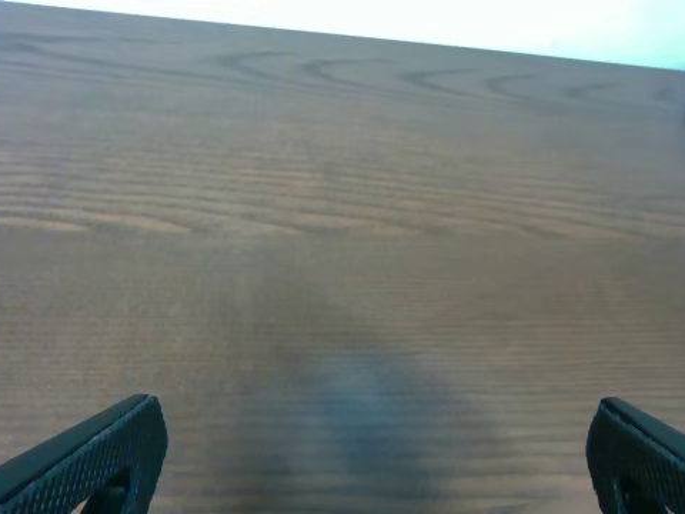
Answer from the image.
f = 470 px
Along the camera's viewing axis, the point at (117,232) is three hundred four millimetres out.
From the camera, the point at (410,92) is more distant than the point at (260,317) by two hundred fourteen millimetres.
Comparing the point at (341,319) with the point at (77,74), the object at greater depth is the point at (77,74).
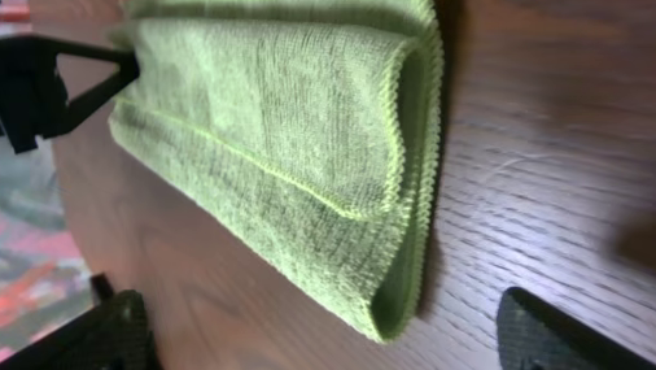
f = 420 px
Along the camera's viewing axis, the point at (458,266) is one hundred thirty-seven millimetres out.
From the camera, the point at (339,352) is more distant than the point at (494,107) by eighty millimetres.
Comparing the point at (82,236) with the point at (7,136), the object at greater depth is the point at (82,236).
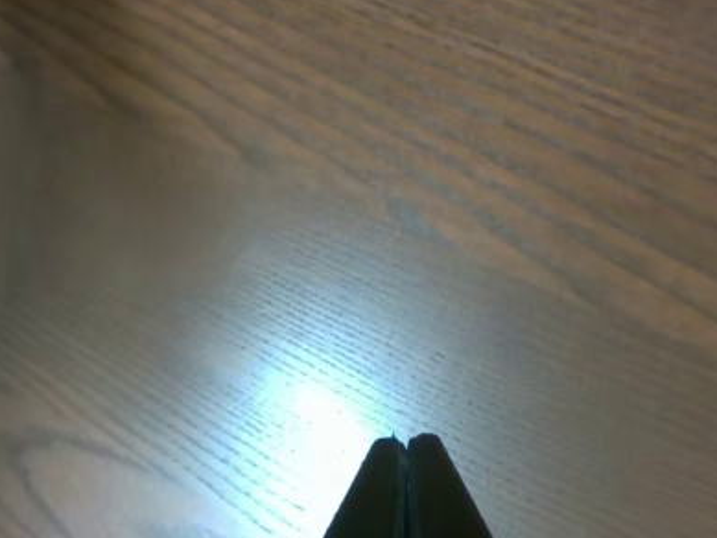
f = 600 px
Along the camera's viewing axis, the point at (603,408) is two hundred sixty millimetres out.
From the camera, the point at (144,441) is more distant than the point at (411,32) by sixty-eight millimetres.
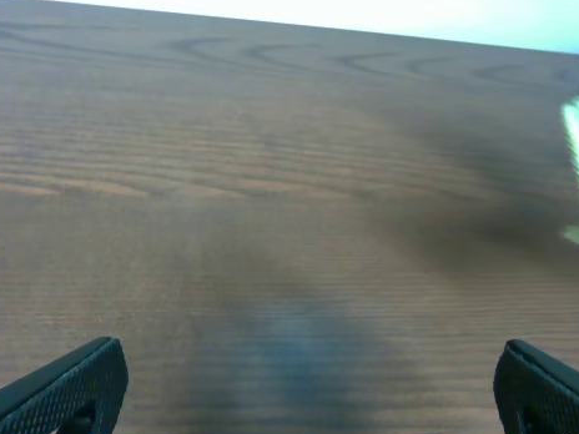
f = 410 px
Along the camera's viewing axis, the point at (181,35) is four hundred ninety-eight millimetres out.
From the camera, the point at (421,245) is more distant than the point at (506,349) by two hundred seventeen millimetres.
